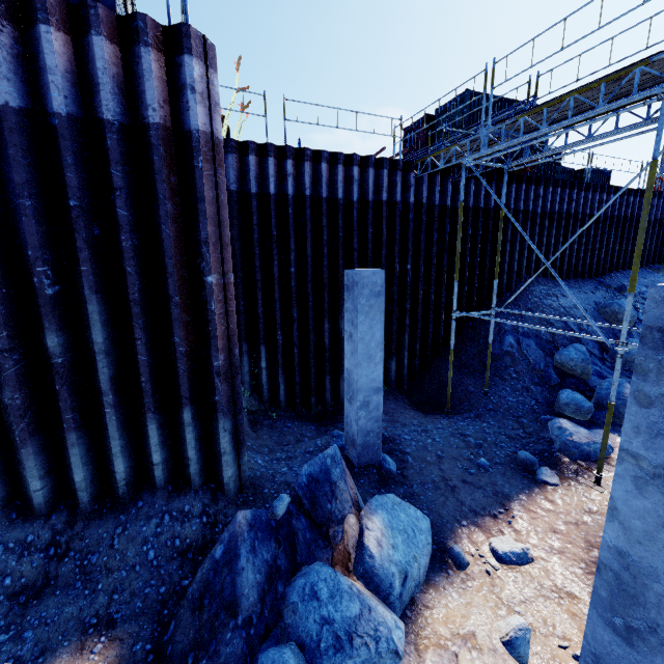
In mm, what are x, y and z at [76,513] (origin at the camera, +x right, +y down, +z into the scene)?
(-3731, 2641, 4844)

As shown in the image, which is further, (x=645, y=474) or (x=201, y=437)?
(x=201, y=437)

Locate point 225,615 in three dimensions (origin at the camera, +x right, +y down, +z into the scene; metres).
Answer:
(-1.16, 3.10, 3.63)

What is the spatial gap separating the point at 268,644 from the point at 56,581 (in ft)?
10.2

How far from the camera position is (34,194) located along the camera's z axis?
13.3 ft

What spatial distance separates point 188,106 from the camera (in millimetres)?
4457

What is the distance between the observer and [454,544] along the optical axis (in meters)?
5.50

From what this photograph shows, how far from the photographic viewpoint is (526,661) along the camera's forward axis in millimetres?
3625

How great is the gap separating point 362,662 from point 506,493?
464 cm

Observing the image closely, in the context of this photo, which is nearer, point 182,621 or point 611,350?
point 182,621

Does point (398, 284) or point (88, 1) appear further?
point (398, 284)

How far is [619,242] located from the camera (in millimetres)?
15461

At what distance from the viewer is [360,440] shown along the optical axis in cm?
705

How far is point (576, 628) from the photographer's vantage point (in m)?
4.18

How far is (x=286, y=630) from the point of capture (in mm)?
3389

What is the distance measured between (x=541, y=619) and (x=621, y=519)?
2.89 m

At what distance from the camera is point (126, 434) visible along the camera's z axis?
16.4 ft

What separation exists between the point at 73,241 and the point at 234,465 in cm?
414

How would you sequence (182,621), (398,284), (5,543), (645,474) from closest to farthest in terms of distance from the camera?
1. (645,474)
2. (182,621)
3. (5,543)
4. (398,284)

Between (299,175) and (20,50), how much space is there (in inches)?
240

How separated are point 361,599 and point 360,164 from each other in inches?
396

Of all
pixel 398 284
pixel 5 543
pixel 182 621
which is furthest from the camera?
pixel 398 284

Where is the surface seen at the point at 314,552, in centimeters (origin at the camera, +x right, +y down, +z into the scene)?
(-22, 282, 425)
